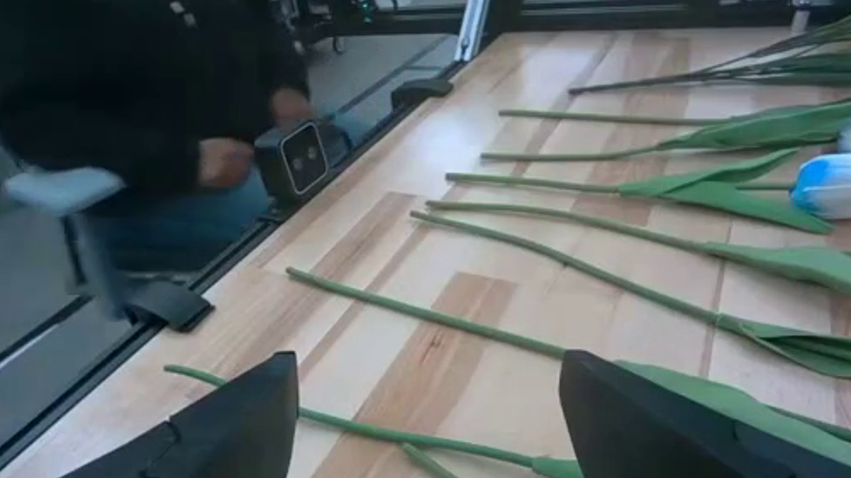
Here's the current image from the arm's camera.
Q1. What is the fingertip distance to the leaf near (819, 265)? No need to be exact.
A1. 0.25 metres

